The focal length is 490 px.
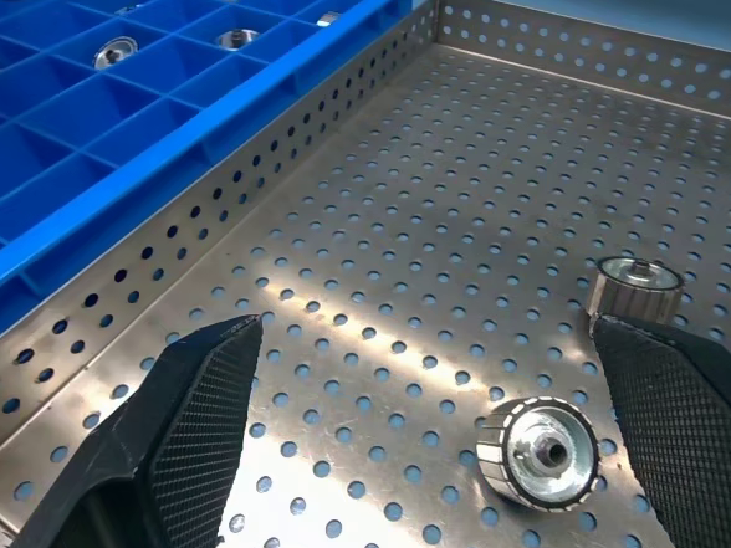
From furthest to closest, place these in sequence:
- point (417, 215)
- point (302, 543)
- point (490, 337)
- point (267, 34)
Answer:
point (267, 34)
point (417, 215)
point (490, 337)
point (302, 543)

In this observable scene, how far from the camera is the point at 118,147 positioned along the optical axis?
0.290 metres

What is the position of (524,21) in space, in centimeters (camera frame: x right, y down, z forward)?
(12.5, -19.9, 38.3)

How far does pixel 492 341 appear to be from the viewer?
23.8cm

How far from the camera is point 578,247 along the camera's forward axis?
0.901 ft

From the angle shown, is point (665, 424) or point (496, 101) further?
point (496, 101)

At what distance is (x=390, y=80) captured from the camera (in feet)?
1.281

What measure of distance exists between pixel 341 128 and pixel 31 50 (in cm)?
22.5

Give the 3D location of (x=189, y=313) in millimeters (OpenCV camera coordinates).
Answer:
(-89, 20, 249)

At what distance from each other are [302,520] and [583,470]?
0.105 meters

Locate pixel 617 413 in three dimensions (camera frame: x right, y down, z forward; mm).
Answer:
(49, 27, 95)

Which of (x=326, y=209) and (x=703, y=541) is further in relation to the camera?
(x=326, y=209)

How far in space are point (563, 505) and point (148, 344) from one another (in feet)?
0.627

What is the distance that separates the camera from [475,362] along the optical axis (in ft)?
0.756

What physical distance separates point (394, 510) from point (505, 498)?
0.142 ft

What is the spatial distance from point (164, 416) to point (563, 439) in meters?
0.157

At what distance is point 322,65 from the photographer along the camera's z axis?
323 millimetres

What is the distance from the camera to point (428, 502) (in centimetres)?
19.0

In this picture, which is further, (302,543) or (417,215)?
(417,215)

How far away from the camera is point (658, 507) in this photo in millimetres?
79

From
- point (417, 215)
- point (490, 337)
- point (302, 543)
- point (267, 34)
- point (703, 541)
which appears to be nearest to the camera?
point (703, 541)

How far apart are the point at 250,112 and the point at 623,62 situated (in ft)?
0.928

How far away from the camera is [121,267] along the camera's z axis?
225 mm
